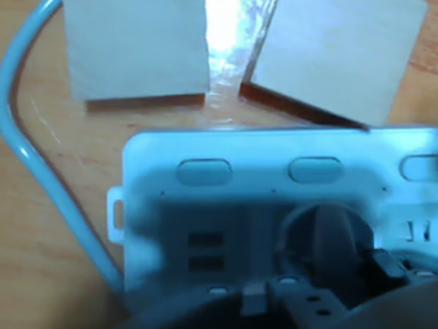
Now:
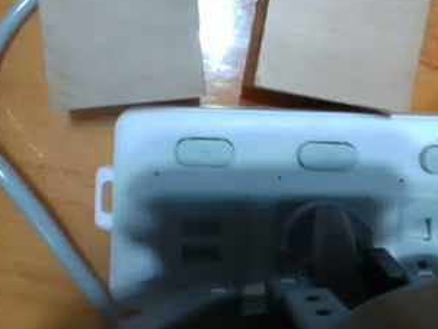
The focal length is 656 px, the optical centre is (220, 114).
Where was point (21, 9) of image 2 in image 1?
[44, 10]
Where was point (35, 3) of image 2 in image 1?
[58, 5]
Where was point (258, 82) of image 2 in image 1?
[258, 80]
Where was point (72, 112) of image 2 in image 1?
[88, 103]
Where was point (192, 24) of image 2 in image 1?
[200, 27]
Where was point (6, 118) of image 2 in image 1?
[29, 111]
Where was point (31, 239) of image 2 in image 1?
[51, 221]
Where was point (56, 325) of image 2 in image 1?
[72, 299]
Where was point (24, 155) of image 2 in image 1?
[45, 144]
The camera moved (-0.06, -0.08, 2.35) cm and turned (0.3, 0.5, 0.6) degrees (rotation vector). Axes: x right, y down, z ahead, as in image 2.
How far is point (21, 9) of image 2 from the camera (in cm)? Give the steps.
Same point in image 1: (44, 10)
Lens distortion: small
With the camera's turn undone = (44, 10) rotated by (-0.3, -0.5, -0.6) degrees = (37, 15)
Shift in x = 37 - 21 = 16 px
Pixels from centre = 37 - 220 = -183 px
Depth = (focal length * move right - pixels from centre * move ahead) / shift = (656 * (-0.06) - (-183) * 2.35) / 16 = (-39.36 - (-430.05)) / 16 = 390.69 / 16 = 24.4 cm
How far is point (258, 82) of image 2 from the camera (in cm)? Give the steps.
Same point in image 1: (258, 80)
Lens distortion: small
With the camera's turn undone = (258, 80) rotated by (-0.3, -0.5, -0.6) degrees = (252, 83)
Shift in x = 252 - 258 = -6 px, too small to triangulate
Depth: about 20.8 cm
